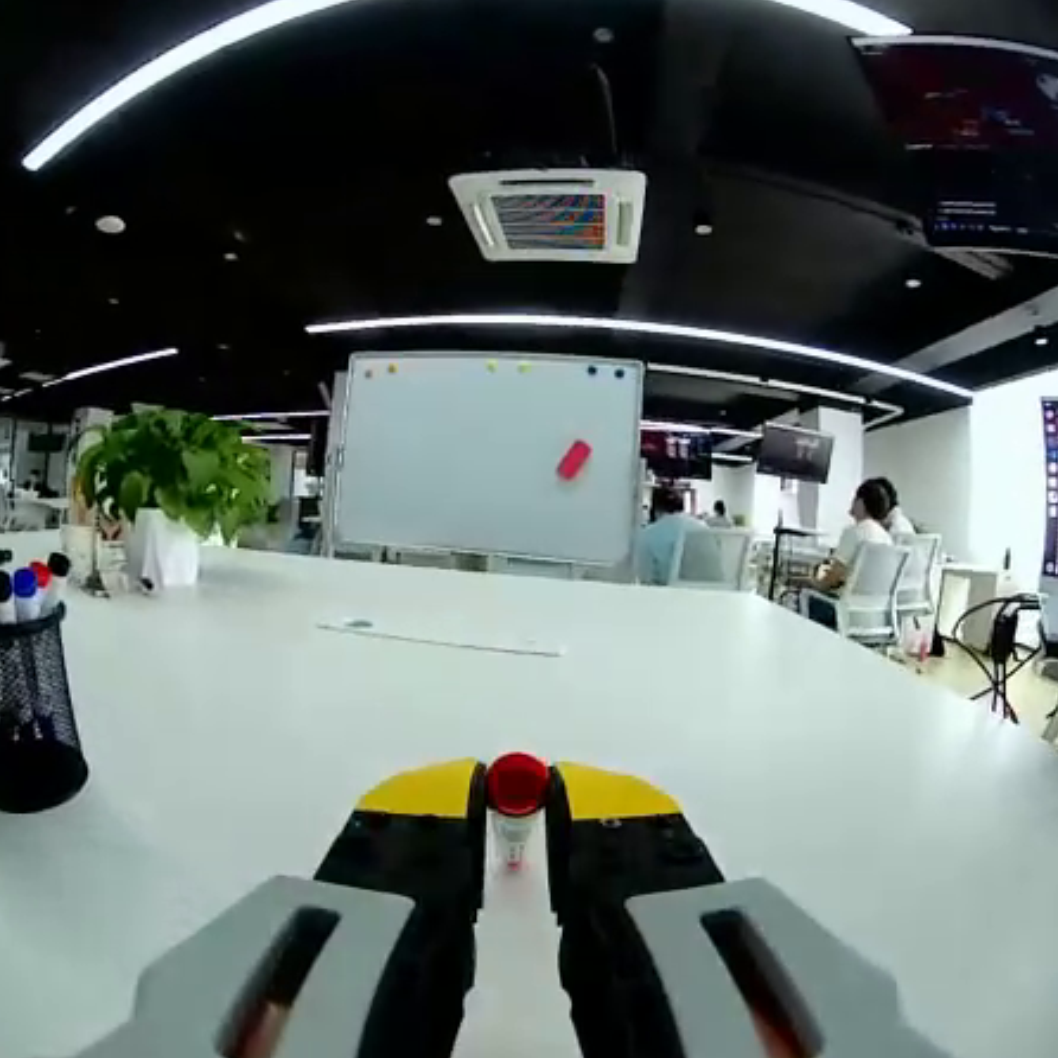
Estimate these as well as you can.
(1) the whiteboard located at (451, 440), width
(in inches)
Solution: Something like 22.7in.
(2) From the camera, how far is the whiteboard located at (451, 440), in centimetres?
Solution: I'd say 142.9cm.
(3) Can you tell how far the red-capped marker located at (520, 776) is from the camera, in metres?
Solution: It's about 0.105m away.
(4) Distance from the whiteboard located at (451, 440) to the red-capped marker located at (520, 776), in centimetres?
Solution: It's about 137.3cm.
